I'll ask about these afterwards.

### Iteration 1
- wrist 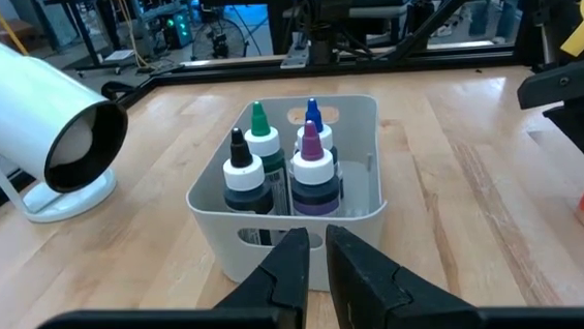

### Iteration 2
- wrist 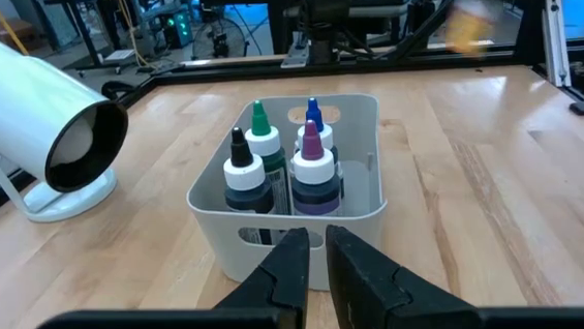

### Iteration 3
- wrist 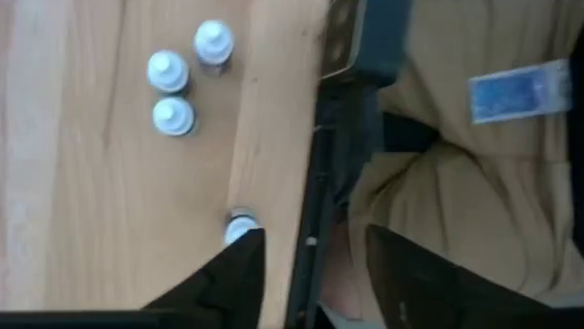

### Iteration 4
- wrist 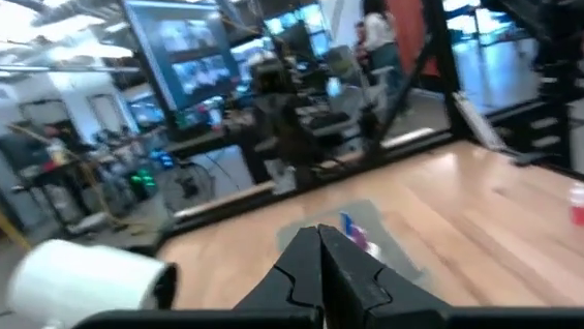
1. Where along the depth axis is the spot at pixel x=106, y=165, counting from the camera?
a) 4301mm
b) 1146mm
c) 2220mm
a)
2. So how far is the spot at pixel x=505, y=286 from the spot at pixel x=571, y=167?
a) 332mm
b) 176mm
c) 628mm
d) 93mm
c)
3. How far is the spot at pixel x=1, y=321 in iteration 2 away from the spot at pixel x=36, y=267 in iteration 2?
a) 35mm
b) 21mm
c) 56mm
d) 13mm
c)
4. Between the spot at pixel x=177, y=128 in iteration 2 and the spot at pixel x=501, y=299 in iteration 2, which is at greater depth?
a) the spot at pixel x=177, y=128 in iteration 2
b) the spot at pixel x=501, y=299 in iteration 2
a)
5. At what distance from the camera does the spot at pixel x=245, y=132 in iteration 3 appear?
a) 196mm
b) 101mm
a)
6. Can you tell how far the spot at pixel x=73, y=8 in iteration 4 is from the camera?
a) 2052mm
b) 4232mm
b)
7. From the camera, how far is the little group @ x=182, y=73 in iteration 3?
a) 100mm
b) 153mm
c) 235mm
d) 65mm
b)
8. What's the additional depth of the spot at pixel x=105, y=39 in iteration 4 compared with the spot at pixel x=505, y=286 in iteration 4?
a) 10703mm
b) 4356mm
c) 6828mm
b)
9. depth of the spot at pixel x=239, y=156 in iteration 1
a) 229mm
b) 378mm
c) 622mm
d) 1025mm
a)
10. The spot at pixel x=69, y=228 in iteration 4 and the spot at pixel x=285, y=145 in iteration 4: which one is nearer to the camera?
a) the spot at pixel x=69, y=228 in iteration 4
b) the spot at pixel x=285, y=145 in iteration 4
b)
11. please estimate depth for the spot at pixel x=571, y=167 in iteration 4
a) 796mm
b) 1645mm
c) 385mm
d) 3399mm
a)
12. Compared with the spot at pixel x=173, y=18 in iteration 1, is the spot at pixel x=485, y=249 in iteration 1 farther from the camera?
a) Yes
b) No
b)
